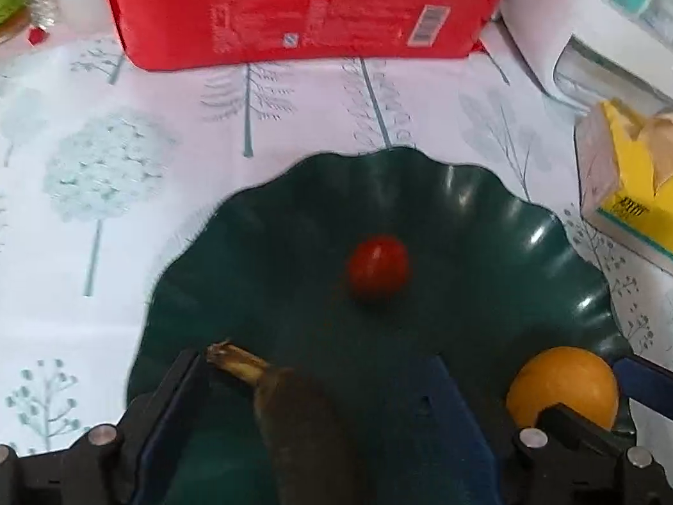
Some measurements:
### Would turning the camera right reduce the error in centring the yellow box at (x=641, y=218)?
Yes.

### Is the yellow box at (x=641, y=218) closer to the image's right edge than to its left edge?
Yes.

